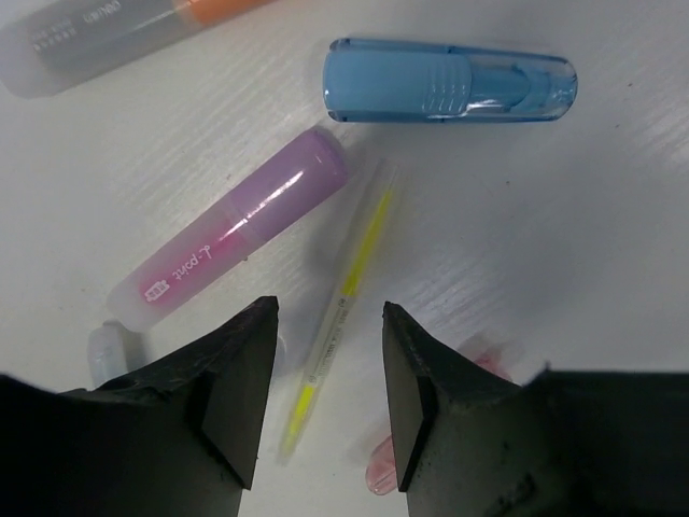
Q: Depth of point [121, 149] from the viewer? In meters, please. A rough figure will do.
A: Roughly 0.17 meters from the viewpoint.
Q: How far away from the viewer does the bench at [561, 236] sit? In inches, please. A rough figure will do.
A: The bench at [561, 236] sits about 7 inches away.
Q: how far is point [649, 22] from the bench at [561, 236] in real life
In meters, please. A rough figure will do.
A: Close to 0.08 meters.
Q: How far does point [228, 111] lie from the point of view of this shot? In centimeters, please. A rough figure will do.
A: The camera is 16 centimeters from point [228, 111].
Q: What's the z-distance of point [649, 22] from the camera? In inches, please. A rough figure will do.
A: It's about 5 inches away.
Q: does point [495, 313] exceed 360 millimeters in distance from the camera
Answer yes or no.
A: No.
